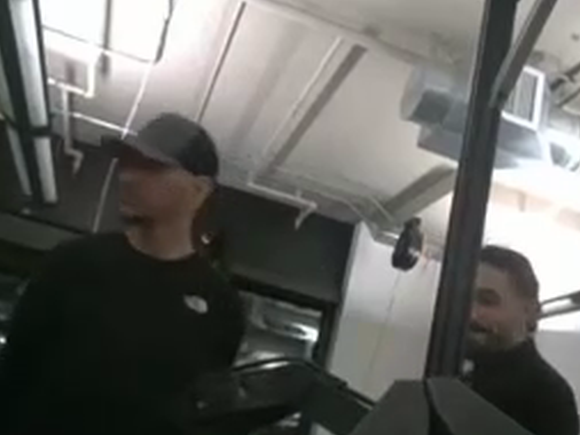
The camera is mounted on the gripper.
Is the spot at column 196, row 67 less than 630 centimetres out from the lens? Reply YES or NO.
YES

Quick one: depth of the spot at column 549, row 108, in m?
3.076 metres.

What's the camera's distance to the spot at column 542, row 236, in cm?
The camera is 398.8 centimetres from the spot at column 542, row 236.

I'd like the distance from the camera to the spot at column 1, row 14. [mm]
The depth is 2635 millimetres.

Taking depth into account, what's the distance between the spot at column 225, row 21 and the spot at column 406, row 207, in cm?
Best guess: 163.6 centimetres.

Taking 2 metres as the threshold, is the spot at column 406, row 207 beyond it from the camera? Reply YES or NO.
YES

